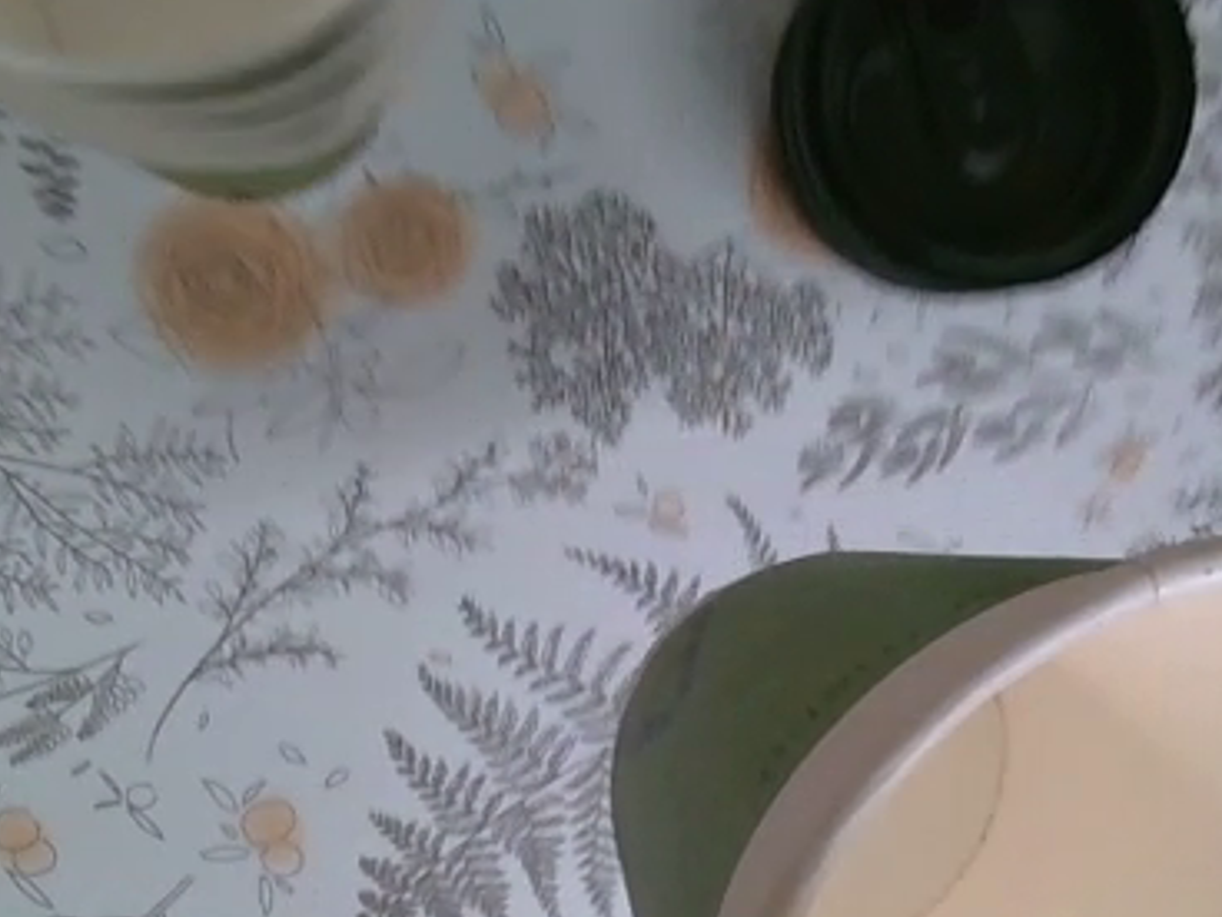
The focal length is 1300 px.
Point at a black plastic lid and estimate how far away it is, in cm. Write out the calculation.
Position in the image: (984, 84)
Opposite edges: (775, 86), (1193, 86)
Span in the image = 1193 - 775 = 418 px
Physical span: about 9.6 cm
Depth = focal length * physical span / span in the image = 1300 * 9.6 / 418 = 29.9 cm
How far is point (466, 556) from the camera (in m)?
0.32
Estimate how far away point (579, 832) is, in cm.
33.4
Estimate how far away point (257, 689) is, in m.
0.31
